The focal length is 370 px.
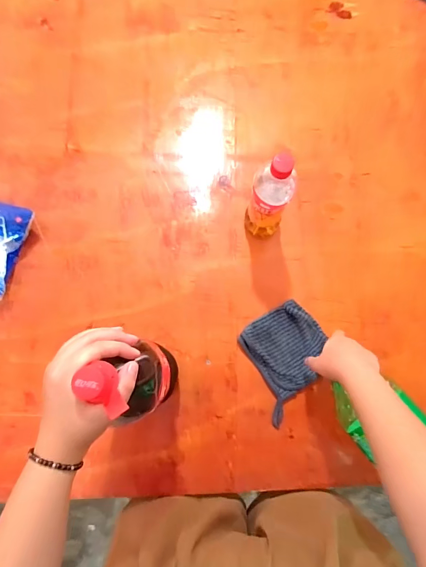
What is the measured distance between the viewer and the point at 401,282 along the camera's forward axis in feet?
2.190

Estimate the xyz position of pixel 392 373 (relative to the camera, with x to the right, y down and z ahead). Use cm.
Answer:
(31.4, 15.7, 62.5)

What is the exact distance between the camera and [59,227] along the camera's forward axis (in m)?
0.687

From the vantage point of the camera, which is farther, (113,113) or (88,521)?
(88,521)

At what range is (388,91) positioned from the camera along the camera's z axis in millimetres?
737

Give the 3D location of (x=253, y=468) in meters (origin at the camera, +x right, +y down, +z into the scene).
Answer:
(0.069, 0.312, 0.603)

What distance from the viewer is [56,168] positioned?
2.322 feet

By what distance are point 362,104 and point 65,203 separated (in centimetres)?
59.5

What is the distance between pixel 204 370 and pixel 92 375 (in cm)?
32.7

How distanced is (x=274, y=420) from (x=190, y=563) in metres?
0.276

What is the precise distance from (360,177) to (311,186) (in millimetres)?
97

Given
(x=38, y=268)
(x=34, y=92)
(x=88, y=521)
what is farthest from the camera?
(x=88, y=521)

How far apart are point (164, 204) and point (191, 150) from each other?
0.121 metres

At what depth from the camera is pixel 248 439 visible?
24.17 inches

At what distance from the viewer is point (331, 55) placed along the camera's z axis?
0.758 meters

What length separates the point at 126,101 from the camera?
2.423ft

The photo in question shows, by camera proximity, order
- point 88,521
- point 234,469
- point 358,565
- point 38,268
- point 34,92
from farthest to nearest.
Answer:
point 88,521
point 34,92
point 38,268
point 234,469
point 358,565

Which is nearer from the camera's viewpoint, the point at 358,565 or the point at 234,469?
the point at 358,565

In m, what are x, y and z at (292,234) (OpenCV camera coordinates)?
(0.148, -0.090, 0.690)

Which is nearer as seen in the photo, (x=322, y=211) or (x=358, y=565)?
(x=358, y=565)

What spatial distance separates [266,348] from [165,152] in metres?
0.412

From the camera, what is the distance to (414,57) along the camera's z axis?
0.750 m

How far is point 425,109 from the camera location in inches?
28.68
